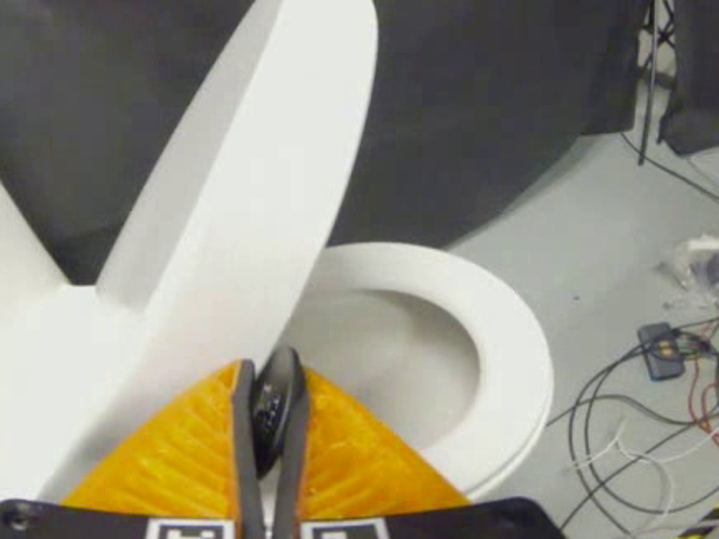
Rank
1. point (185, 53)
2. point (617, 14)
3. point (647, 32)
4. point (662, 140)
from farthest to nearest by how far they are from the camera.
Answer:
1. point (662, 140)
2. point (647, 32)
3. point (617, 14)
4. point (185, 53)

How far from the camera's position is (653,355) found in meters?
0.783

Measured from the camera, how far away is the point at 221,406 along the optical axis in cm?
11.8

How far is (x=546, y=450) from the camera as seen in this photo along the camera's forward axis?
67.5 centimetres

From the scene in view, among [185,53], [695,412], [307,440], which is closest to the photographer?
[307,440]

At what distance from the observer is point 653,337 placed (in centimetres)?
80.9

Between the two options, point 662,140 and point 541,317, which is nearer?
point 541,317

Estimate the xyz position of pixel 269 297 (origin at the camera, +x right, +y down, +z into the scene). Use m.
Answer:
(-0.022, 0.008, 0.136)

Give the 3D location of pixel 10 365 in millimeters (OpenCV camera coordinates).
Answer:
(-286, 109, 386)

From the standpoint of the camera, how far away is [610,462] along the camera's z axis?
0.653m

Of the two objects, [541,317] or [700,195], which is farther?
[700,195]

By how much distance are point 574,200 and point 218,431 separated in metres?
1.098

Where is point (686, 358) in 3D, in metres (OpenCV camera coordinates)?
(0.546, 0.198, 0.776)

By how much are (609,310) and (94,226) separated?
2.733 feet

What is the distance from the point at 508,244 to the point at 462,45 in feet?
1.389

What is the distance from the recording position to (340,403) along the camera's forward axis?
0.407 feet

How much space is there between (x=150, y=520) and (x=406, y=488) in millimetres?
46

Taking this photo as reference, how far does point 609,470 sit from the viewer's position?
2.114 feet

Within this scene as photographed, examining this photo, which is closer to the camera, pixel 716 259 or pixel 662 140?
pixel 716 259

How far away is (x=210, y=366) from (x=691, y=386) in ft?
2.807

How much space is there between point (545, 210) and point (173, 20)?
0.805 metres

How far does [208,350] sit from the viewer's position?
135 mm

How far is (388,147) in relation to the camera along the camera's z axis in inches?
31.80
